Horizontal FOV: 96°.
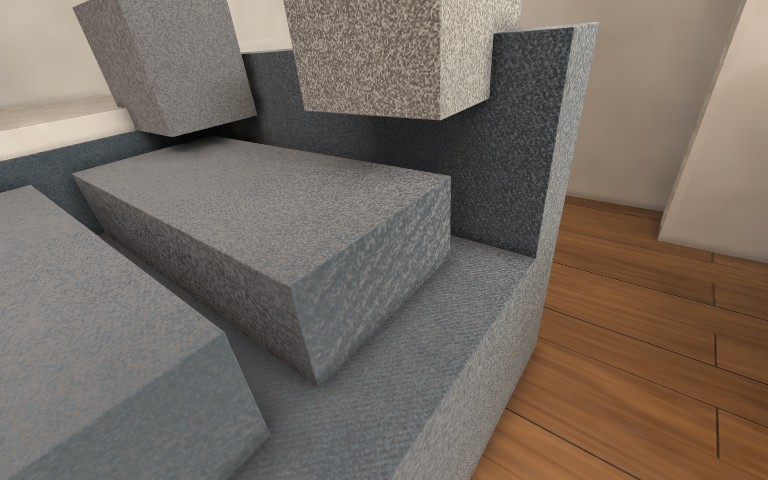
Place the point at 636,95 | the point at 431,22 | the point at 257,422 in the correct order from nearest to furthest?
1. the point at 257,422
2. the point at 431,22
3. the point at 636,95

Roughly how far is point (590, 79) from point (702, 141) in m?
0.555

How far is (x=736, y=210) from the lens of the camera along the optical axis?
4.069 ft

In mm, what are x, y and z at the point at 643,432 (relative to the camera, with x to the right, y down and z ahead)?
(596, 442, 795)

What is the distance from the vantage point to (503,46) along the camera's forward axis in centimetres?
56.1

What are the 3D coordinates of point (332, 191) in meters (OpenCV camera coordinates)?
(-0.093, -0.087, 0.623)

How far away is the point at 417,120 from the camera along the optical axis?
721 millimetres

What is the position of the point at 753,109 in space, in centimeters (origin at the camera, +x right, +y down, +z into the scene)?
(117.8, -41.6, 110.4)

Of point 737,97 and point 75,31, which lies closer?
point 737,97

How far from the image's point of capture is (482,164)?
67.7 centimetres

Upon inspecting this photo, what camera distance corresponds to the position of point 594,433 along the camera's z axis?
80.2 centimetres

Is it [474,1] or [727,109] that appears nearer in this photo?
[474,1]

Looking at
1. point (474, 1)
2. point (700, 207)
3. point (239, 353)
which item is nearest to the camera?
point (474, 1)

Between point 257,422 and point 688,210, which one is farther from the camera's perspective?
point 688,210

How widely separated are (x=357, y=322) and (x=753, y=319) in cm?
127.5

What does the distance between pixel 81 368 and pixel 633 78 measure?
1.951 metres

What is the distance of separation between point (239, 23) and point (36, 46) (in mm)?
725

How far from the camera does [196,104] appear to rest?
88.3cm

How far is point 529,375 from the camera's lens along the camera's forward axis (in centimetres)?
94.7

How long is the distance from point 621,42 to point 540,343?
132.0cm

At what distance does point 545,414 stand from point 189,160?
3.596ft

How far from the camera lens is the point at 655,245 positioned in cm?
141.0

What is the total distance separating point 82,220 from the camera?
936 millimetres
